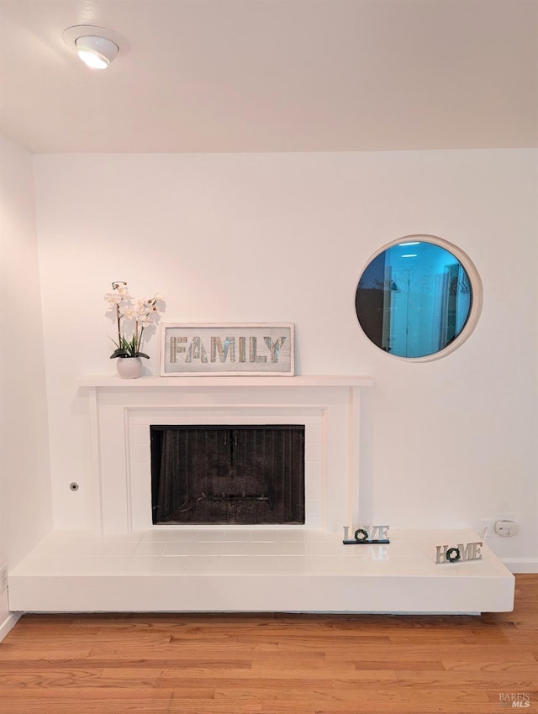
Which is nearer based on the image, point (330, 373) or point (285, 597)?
point (285, 597)

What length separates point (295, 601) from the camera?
2400mm

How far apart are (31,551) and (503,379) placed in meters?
2.82

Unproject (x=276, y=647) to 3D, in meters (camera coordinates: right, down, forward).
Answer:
(0.04, 1.37, 2.28)

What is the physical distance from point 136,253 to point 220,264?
49cm

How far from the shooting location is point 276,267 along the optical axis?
278cm

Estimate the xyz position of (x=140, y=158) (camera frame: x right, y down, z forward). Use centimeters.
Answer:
(-72, -112, 272)

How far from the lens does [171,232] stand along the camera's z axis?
277cm

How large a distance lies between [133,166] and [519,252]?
88.2 inches

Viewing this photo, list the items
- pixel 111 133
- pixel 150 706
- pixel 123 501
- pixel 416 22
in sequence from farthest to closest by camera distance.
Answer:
pixel 123 501
pixel 111 133
pixel 150 706
pixel 416 22

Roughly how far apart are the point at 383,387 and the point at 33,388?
6.50 feet

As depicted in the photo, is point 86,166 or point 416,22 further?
point 86,166

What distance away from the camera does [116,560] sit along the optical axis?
2.53 meters

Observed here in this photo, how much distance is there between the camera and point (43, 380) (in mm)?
2801

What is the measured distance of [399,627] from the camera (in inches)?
95.9

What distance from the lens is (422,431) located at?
2.84m

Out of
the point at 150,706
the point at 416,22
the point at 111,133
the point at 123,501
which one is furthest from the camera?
the point at 123,501

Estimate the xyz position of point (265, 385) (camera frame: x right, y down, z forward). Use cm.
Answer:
(-2, 15, 263)

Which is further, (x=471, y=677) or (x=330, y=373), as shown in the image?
(x=330, y=373)

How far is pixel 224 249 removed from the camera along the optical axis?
278 centimetres

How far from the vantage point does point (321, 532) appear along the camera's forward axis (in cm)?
283

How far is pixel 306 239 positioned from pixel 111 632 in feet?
7.53

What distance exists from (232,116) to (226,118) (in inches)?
1.6
